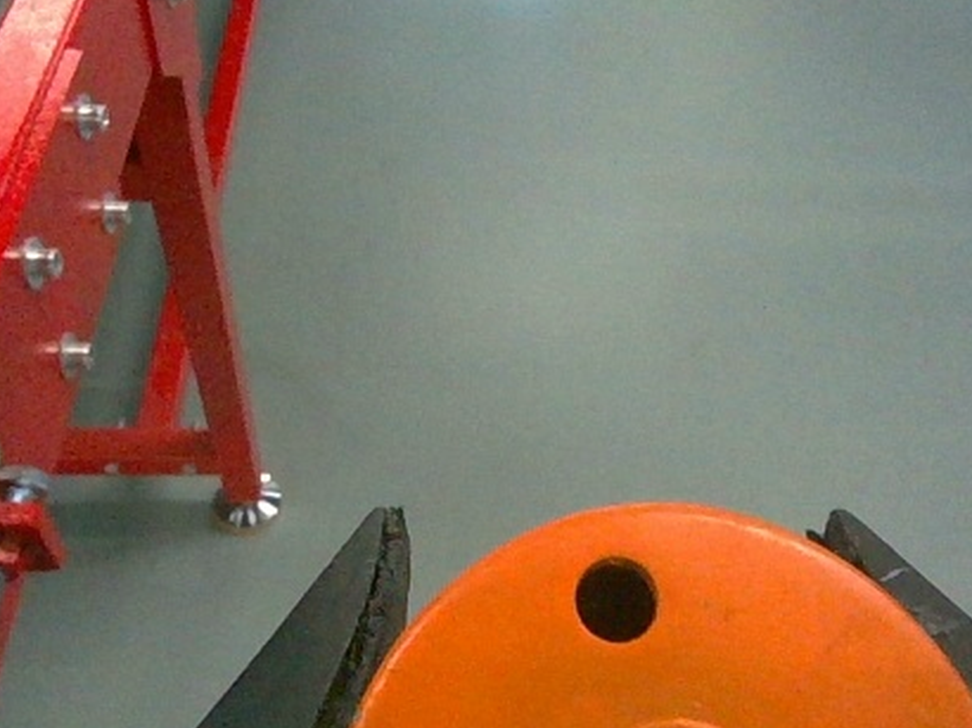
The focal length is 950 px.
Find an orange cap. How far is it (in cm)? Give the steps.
Position in the image: (676, 717)
Edge pixels: (366, 692), (970, 692)
Span in the image = 970 - 366 = 604 px
Physical span ≈ 4.2 cm
Distance = focal length · physical span / span in the image = 950 · 4.2 / 604 = 6.6 cm
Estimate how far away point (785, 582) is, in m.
0.067
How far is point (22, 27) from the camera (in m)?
0.419
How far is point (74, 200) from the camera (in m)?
0.406
